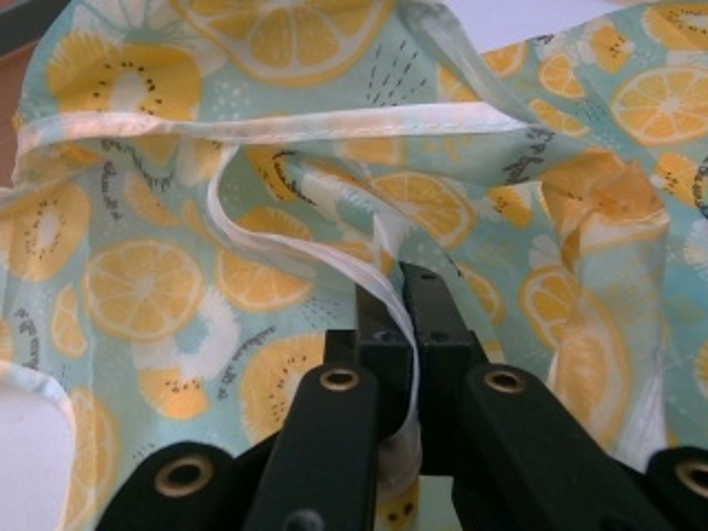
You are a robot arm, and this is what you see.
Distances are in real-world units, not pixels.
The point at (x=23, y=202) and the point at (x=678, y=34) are 33 centimeters apart.
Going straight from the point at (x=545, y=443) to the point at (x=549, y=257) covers 14 centimeters.
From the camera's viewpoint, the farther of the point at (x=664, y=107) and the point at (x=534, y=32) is the point at (x=534, y=32).
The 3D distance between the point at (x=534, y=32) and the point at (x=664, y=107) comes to 9 centimeters.
